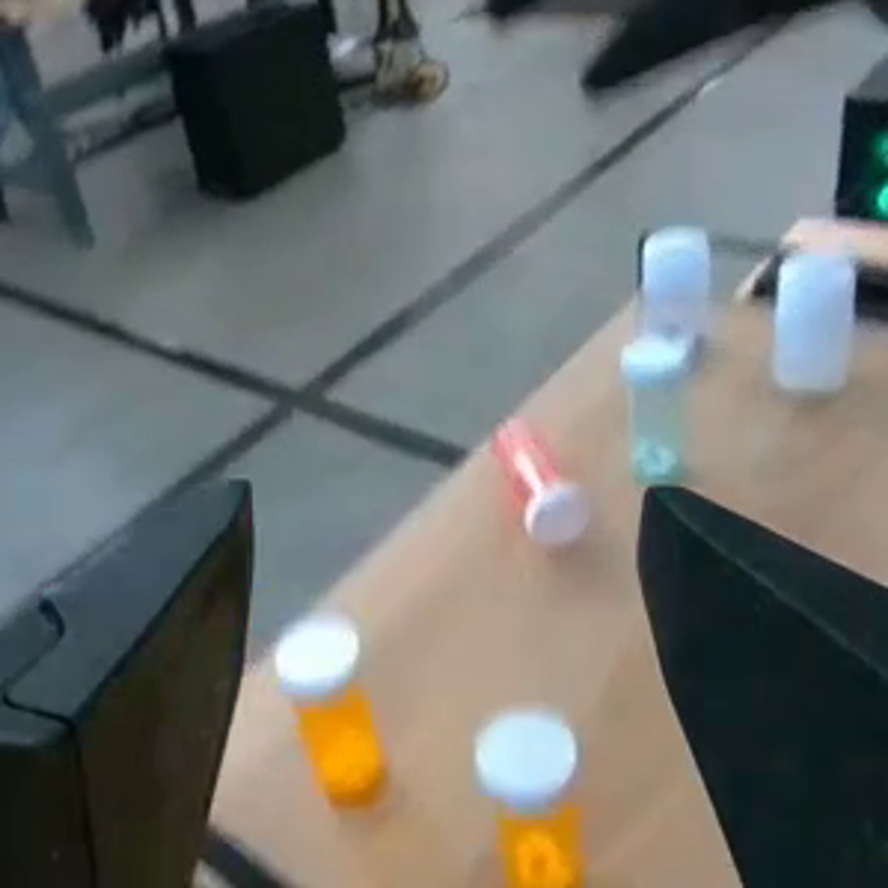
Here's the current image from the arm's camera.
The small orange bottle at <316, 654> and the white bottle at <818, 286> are 11 in apart.
